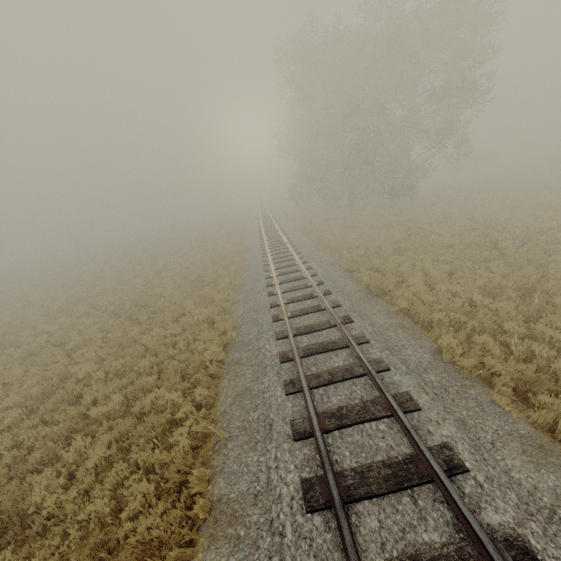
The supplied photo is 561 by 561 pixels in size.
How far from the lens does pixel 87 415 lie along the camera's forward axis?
27.1 feet

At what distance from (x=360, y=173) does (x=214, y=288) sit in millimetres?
22236

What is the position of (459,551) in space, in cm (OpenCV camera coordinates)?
(214, 323, 334)

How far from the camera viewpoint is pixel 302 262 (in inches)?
620

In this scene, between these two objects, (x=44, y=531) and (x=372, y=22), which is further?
(x=372, y=22)

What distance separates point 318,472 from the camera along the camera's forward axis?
4.61 meters

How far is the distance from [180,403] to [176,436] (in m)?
1.77

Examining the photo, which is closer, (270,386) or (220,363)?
(270,386)

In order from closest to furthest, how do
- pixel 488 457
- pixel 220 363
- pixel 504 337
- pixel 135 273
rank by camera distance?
pixel 488 457
pixel 504 337
pixel 220 363
pixel 135 273

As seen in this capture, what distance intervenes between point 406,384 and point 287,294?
6686 mm

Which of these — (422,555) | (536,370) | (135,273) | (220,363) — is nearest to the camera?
(422,555)

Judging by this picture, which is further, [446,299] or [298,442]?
[446,299]

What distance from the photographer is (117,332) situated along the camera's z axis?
494 inches

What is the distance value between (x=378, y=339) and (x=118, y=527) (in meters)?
6.83

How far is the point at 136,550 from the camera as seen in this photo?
464 cm

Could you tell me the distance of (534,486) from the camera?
397 centimetres

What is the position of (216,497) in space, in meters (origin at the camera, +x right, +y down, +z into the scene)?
(-1.09, 3.71, 4.80)

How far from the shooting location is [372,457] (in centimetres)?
468

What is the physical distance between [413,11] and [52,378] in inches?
1298

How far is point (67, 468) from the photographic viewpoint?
6.41m

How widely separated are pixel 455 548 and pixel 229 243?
87.5ft

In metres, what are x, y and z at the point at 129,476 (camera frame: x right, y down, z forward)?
(-3.18, 4.12, 5.90)

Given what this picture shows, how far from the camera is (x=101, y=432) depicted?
7.21m
